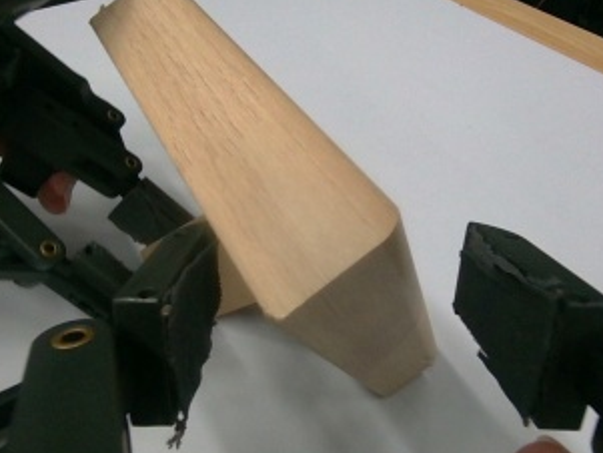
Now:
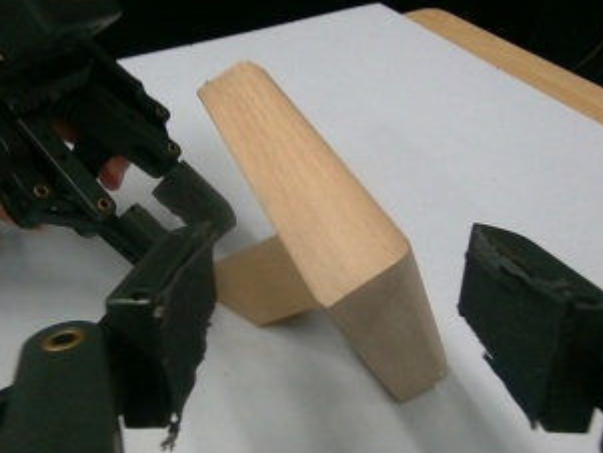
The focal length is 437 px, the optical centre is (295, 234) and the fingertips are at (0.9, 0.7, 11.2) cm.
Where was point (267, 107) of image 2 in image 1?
[185, 34]
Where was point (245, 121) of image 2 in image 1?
[153, 53]
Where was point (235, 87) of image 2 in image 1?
[139, 9]
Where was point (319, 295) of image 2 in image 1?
[267, 306]
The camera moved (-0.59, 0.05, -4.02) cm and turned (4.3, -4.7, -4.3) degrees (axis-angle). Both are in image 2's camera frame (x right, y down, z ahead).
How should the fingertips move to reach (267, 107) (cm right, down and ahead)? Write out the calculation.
Match in image 1: (185, 34)
Lens distortion: small
Without the rotation = (185, 34) rotated by (-4.3, 4.7, 4.3) degrees = (238, 69)
Parallax in y = 69 - 107 = -38 px
Pixels from centre = 69 - 234 = -165 px
Depth = (focal length * move down - pixels from centre * move ahead) / parallax = (437 * 0.05 - (-165) * (-4.02)) / (-38) = (21.85 - 663.3) / (-38) = -641.45 / (-38) = 16.9 cm
Right of the camera = (x - centre x) * depth / focal length = (267 - 295) * 16.9 / 437 = -1.1 cm
Down from the camera = (y - centre y) * depth / focal length = (107 - 234) * 16.9 / 437 = -4.9 cm
Offset = (right, down, depth) - fingertips = (-1.1, -4.9, 16.9) - (0.9, 0.7, 11.2) = (-2.0, -5.6, 5.7) cm
Is that point where the fingertips would close? no
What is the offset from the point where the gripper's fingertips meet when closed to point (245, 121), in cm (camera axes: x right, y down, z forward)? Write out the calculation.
Match in image 1: (153, 53)
Lens distortion: small
Without the rotation = (153, 53) rotated by (-4.3, 4.7, 4.3) degrees = (207, 85)
Parallax in x = 207 - 245 = -38 px
Pixels from centre = 207 - 295 = -88 px
Depth = (focal length * move right - pixels from centre * move ahead) / parallax = (437 * (-0.59) - (-88) * (-4.02)) / (-38) = (-257.83 - 353.76) / (-38) = -611.59 / (-38) = 16.1 cm
Right of the camera = (x - centre x) * depth / focal length = (245 - 295) * 16.1 / 437 = -1.8 cm
Down from the camera = (y - centre y) * depth / focal length = (121 - 234) * 16.1 / 437 = -4.2 cm
Offset = (right, down, depth) - fingertips = (-1.8, -4.2, 16.1) - (0.9, 0.7, 11.2) = (-2.7, -4.9, 4.9) cm
Is that point where the fingertips would close? no
